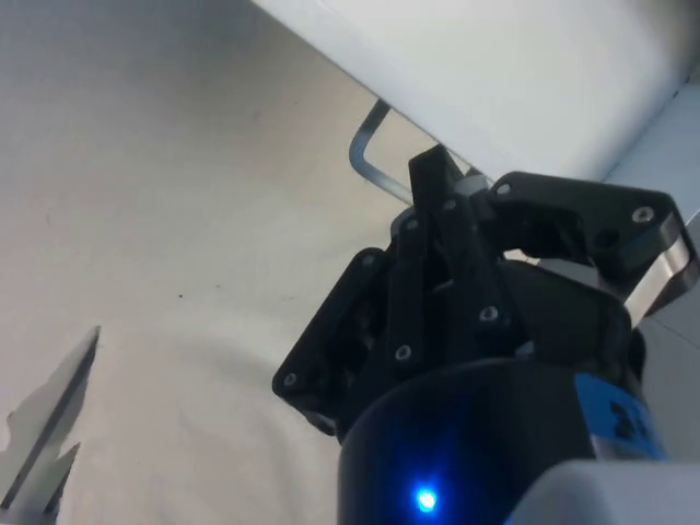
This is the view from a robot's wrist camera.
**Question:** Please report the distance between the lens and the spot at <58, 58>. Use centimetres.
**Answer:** Roughly 46.2 cm.

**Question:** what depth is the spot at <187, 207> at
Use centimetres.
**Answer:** Roughly 55.9 cm.

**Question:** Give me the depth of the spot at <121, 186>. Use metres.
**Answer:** Roughly 0.524 m.

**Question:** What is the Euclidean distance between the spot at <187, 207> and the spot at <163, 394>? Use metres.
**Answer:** Roughly 0.191 m.

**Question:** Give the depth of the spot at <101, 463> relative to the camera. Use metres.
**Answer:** Roughly 0.633 m.

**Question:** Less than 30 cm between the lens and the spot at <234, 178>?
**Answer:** Nope.

